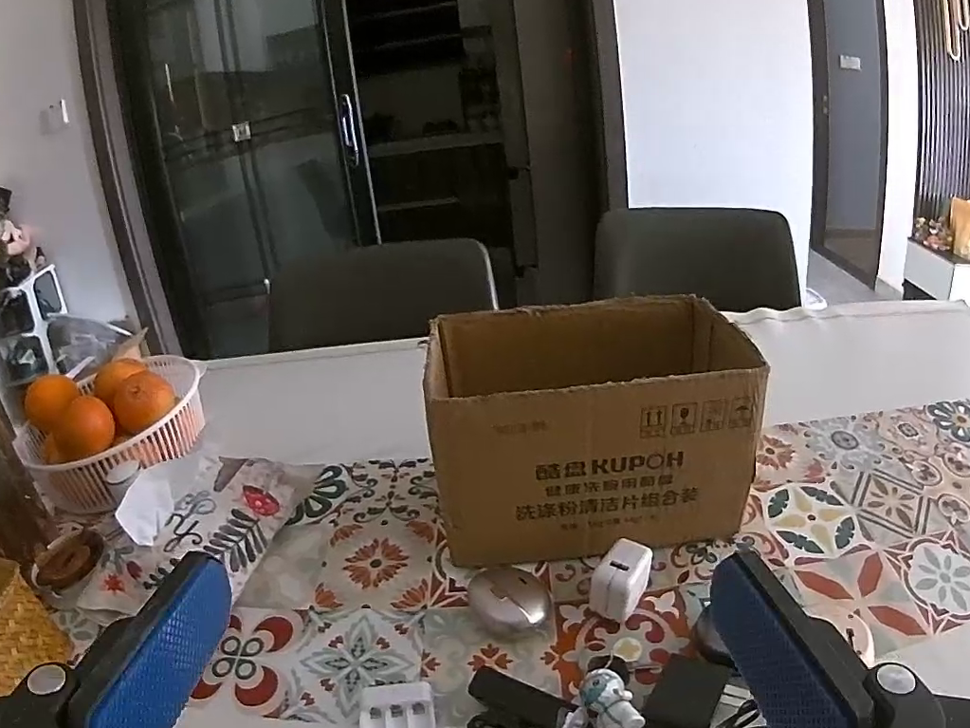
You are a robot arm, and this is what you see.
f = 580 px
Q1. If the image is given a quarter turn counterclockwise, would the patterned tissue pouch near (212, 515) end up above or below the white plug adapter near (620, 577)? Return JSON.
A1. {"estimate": "below"}

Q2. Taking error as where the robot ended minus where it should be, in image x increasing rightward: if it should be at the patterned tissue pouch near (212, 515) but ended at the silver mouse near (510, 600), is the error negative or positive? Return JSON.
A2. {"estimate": "positive"}

